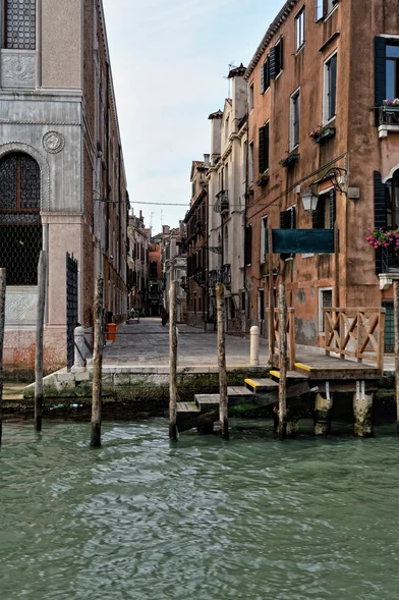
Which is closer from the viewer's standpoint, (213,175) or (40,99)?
(40,99)

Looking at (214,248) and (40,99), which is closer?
(40,99)

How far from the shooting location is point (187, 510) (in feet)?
21.2

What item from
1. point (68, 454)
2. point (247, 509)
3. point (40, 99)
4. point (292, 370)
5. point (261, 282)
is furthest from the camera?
point (261, 282)

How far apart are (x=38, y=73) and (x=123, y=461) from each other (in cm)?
853

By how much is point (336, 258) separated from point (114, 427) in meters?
6.45

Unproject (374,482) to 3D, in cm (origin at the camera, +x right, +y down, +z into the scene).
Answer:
(203, 212, 741)

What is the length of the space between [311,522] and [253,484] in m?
1.30

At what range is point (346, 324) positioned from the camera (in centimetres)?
1085

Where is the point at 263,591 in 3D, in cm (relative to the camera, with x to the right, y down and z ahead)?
(47, 216, 473)

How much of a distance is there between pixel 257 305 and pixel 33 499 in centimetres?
1603

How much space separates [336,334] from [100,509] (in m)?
6.43

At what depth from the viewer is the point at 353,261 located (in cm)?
1357

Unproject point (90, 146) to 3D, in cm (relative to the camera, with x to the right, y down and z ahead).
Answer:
(-272, -382, 1581)

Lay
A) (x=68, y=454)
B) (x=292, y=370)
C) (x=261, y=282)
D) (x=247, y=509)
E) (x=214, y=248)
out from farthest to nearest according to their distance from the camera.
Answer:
1. (x=214, y=248)
2. (x=261, y=282)
3. (x=292, y=370)
4. (x=68, y=454)
5. (x=247, y=509)

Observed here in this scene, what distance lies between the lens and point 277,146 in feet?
63.3

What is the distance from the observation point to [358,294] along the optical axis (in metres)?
13.6

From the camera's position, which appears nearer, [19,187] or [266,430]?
[266,430]

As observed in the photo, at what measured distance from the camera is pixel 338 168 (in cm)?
1363

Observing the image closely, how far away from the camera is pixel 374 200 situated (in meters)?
13.5

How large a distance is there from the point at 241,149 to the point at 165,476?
64.0 feet

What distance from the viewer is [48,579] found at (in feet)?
16.0

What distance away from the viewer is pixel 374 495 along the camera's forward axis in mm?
6926
